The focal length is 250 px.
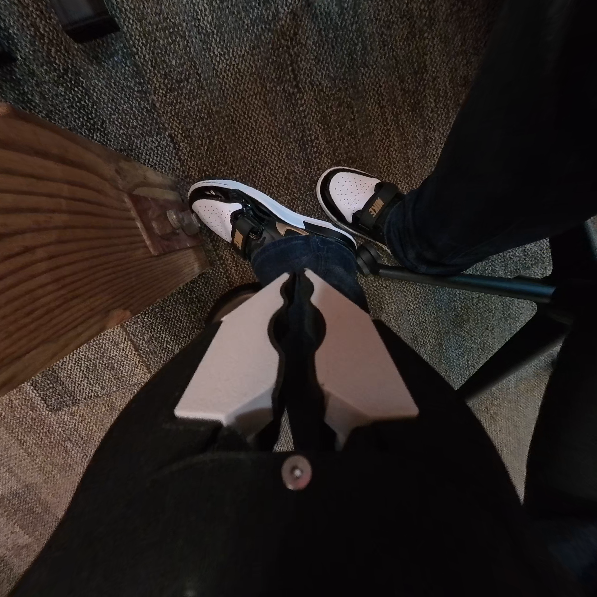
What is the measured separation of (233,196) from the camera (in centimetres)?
42.0

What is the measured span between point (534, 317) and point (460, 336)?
20.4cm

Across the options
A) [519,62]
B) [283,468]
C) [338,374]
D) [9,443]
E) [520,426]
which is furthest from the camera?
[520,426]

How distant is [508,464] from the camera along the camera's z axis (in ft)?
2.690

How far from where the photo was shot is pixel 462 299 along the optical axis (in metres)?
0.622

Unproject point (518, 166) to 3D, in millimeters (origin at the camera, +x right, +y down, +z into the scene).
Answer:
(175, -105, 200)

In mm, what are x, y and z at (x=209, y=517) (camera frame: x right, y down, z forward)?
(-15, 38, 43)

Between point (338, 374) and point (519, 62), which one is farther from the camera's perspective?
point (519, 62)

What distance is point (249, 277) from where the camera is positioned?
0.550 metres

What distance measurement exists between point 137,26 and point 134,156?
0.646 feet

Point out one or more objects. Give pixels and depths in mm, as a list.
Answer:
- black stand leg (452,278): 456 mm
- wooden beam (71,232): 201 mm

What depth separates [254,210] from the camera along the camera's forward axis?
416 millimetres

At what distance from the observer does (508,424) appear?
0.776m

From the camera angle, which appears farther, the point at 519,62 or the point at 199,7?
the point at 199,7

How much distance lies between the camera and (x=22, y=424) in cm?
58.7

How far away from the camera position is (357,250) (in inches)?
20.65

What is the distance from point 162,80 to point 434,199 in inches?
19.64

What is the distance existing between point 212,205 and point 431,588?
464 millimetres
